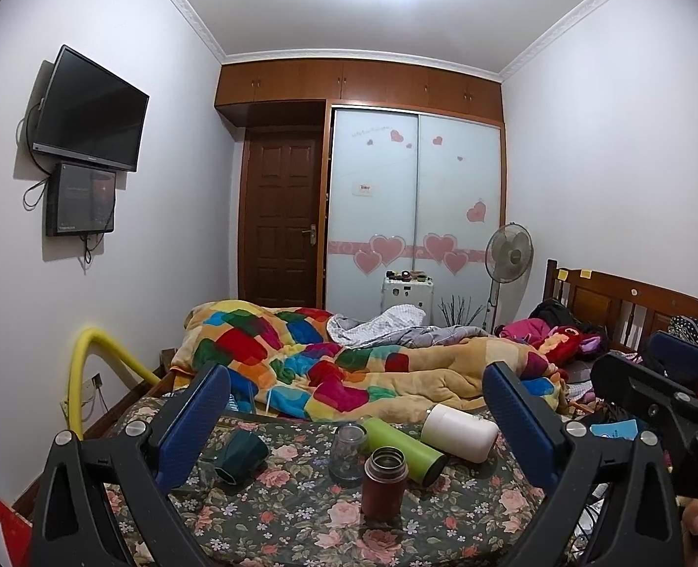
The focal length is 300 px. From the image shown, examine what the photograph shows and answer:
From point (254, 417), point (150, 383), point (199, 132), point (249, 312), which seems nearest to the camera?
point (254, 417)

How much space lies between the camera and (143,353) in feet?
5.019

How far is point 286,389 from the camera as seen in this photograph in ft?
2.834

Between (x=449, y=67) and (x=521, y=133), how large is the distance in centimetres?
89.7

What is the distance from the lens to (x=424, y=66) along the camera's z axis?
2.145m

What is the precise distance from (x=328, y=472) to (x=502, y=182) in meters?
2.653

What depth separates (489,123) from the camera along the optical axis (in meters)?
2.233

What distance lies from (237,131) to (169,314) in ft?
6.906

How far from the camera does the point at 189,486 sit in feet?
1.355

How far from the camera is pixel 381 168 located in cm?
235.1

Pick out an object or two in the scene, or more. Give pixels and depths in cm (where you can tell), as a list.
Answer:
- red cup (383, 484): 32.9 cm
- dark green cup (239, 453): 42.1 cm
- green bottle (405, 447)
- floral-covered table (277, 522): 34.1 cm
- clear glass (349, 458)
- colourful quilt (335, 369): 94.3 cm

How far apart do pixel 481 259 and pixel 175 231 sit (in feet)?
8.128

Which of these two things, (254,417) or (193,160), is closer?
(254,417)

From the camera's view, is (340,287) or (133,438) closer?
(133,438)

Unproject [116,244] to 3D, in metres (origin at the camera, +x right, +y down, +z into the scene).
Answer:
(-1.242, -0.201, 1.257)

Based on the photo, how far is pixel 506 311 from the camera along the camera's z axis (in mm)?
2352

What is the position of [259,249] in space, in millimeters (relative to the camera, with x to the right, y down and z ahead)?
(-940, -352, 3080)

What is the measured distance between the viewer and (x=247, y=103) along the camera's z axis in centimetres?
221.2
